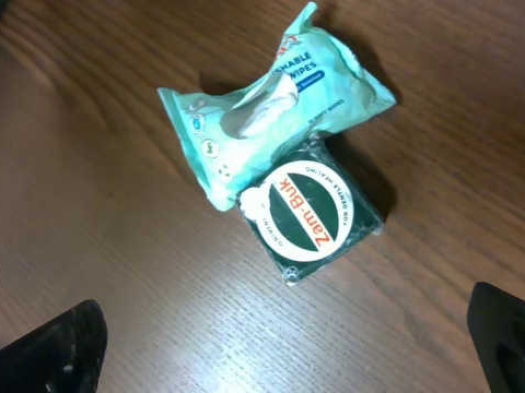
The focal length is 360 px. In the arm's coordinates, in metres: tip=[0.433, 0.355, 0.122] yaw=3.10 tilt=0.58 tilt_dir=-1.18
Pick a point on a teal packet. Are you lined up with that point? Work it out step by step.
Teal packet: at (316, 94)
Where the gripper would land: (333, 270)
Error right in the image ~ -0.002 m
Error up in the image ~ 0.095 m
Image right, in the arm's axes = (cos(yaw), sin(yaw)) = (cos(3.10), sin(3.10)) = (-0.999, 0.042)
Image up, in the arm's axes = (-sin(yaw), cos(yaw)) = (-0.042, -0.999)
Move = error right * image right + error up * image up = -0.002 * (-0.999, 0.042) + 0.095 * (-0.042, -0.999) = (-0.002, -0.095) m
Goal = tip + move = (0.433, 0.355) + (-0.002, -0.095) = (0.431, 0.260) m
Length of the move = sqrt((-0.002)**2 + (-0.095)**2) = 0.095 m
Lined up (within 0.02 m)? 0.095 >= 0.02, so no
